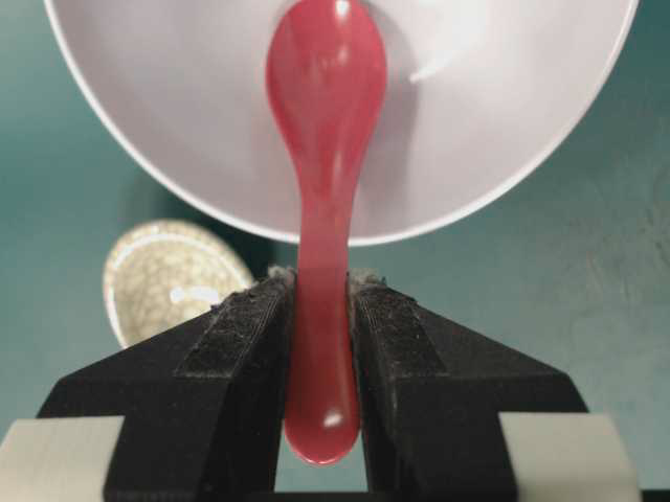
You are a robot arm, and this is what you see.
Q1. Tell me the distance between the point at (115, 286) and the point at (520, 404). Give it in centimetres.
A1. About 21.4 cm.

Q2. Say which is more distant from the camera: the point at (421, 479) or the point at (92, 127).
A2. The point at (92, 127).

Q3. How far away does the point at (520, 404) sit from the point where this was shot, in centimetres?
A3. About 7.8 cm.

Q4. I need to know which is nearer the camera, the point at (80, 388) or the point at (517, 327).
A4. The point at (80, 388).

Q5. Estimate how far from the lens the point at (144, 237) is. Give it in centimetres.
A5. About 25.3 cm.

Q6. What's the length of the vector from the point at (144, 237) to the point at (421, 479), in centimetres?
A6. About 19.6 cm.

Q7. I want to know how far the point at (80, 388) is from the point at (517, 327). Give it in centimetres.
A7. About 21.5 cm.

